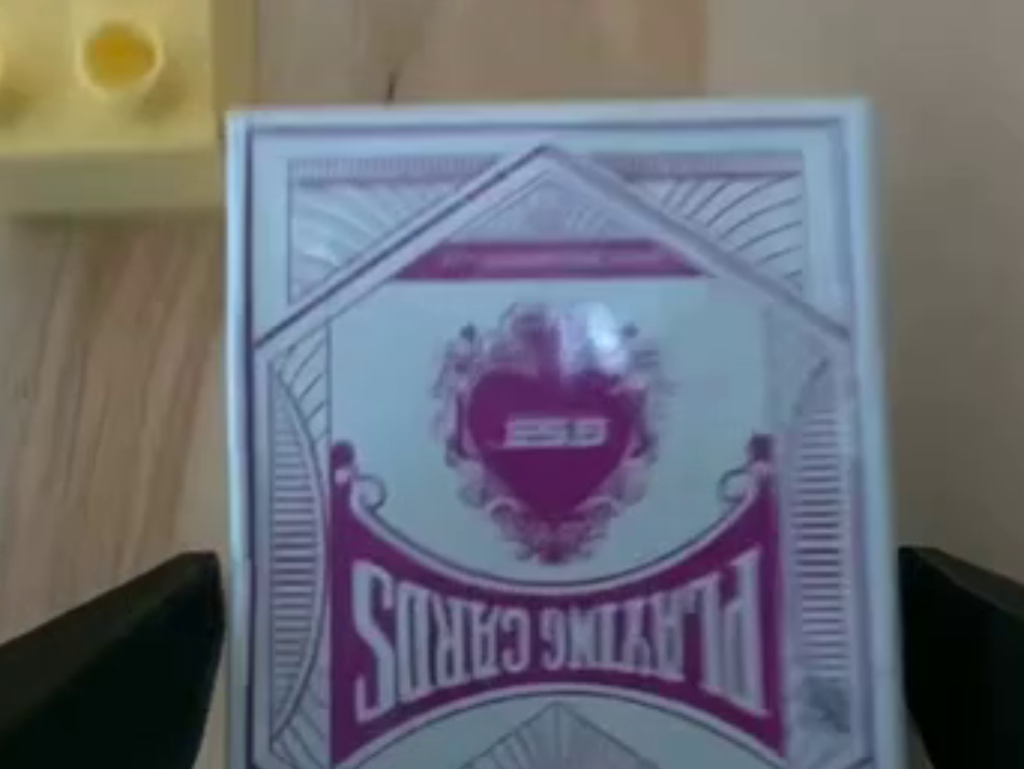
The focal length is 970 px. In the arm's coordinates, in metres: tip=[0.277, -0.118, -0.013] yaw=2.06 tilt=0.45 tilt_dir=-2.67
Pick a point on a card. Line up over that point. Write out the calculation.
Card: at (570, 728)
Where the gripper would land: (565, 587)
Gap right in the image ≈ 0.000 m
Gap up in the image ≈ -0.011 m
Image right, in the arm's axes = (cos(yaw), sin(yaw)) = (cos(2.06), sin(2.06)) = (-0.470, 0.883)
Image up, in the arm's axes = (-sin(yaw), cos(yaw)) = (-0.883, -0.470)
Move = gap right · image right + gap up · image up = 0.000 · (-0.470, 0.883) + (-0.011) · (-0.883, -0.470) = (0.010, 0.005) m
Target = tip + move = (0.277, -0.118) + (0.010, 0.005) = (0.287, -0.113) m
Length of the move = √(0.010² + 0.005²) = 0.011 m
Lined up to begin with (within 0.02 m)? 0.011 < 0.02, so yes
